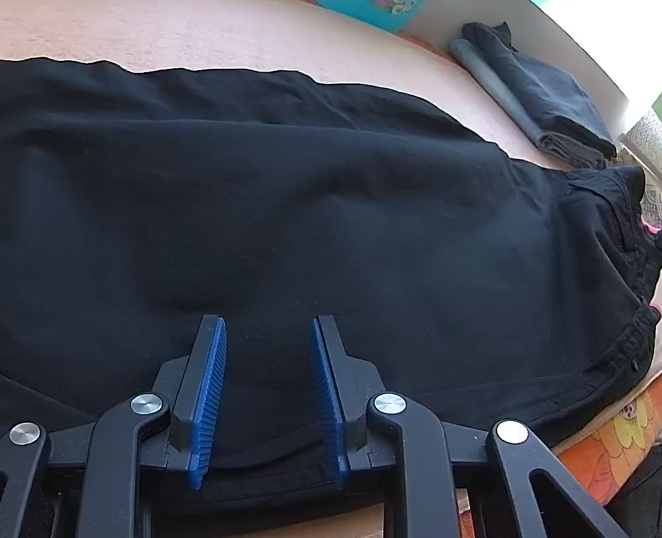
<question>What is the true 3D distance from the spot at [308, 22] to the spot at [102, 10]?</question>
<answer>About 8.8 inches, straight-line.</answer>
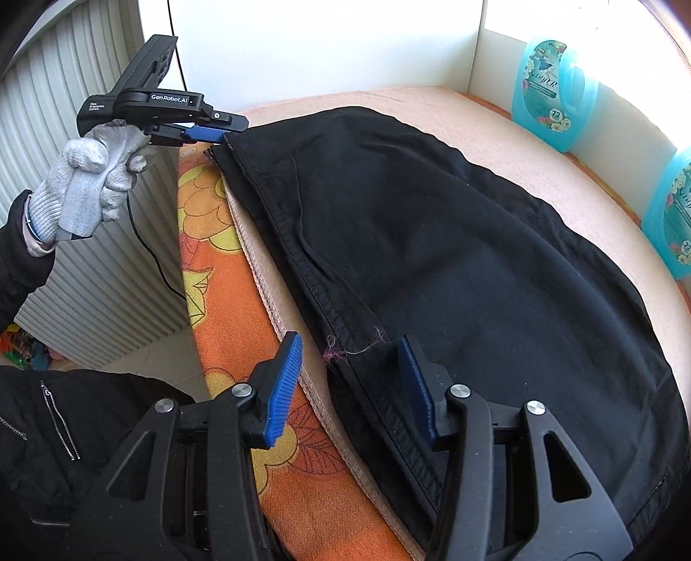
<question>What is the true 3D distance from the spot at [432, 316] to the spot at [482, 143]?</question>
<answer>About 10.8 inches, straight-line.</answer>
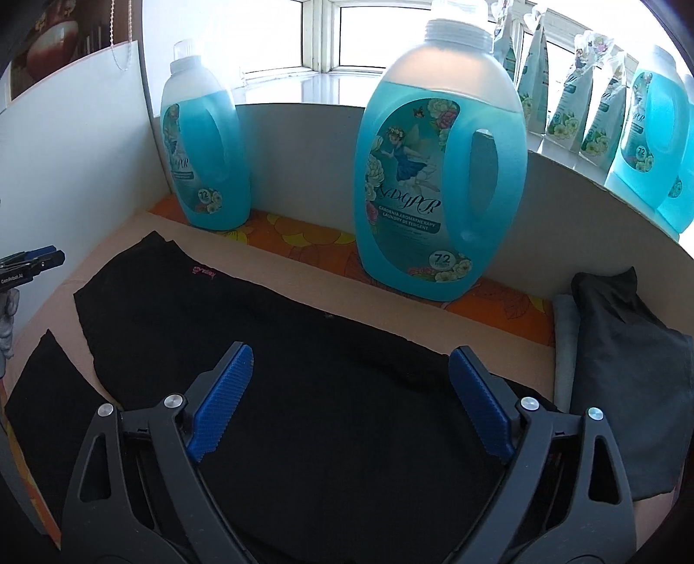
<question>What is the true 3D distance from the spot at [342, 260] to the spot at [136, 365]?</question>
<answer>About 11.0 inches, straight-line.</answer>
